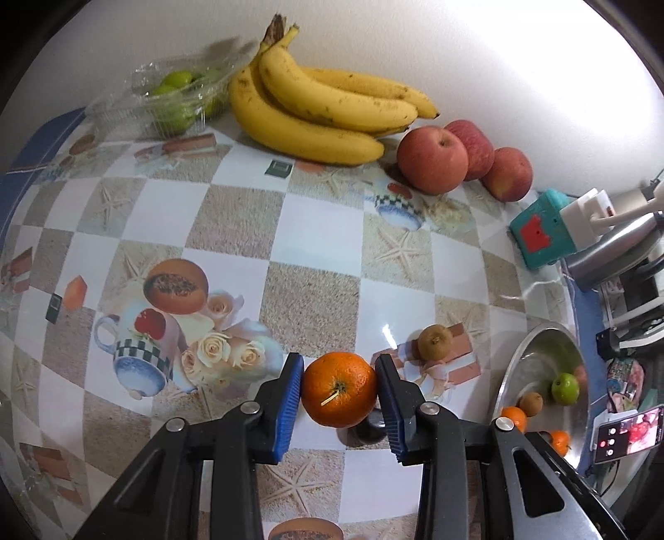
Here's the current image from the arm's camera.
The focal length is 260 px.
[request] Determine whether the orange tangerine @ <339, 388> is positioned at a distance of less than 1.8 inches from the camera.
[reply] No
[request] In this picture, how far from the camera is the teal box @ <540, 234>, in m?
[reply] 0.223 meters
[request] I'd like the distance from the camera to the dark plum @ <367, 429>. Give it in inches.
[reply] 5.4 inches
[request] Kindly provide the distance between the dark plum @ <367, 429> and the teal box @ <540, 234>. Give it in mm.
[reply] 281 millimeters
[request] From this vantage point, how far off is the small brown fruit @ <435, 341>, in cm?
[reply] 16.1 centimeters
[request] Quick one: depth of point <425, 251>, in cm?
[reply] 21.0 centimeters
